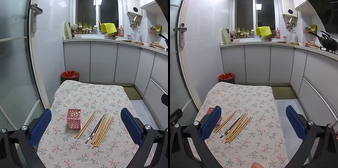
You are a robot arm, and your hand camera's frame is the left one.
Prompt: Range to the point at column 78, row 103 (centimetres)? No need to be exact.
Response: 64 centimetres.

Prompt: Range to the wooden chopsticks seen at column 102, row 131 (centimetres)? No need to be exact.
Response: 42 centimetres.

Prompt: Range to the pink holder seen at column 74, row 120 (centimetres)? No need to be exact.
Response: 40 centimetres.

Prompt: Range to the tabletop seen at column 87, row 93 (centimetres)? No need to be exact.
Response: 74 centimetres.

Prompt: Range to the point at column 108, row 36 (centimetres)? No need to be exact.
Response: 141 centimetres.

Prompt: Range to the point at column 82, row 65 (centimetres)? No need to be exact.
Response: 130 centimetres.

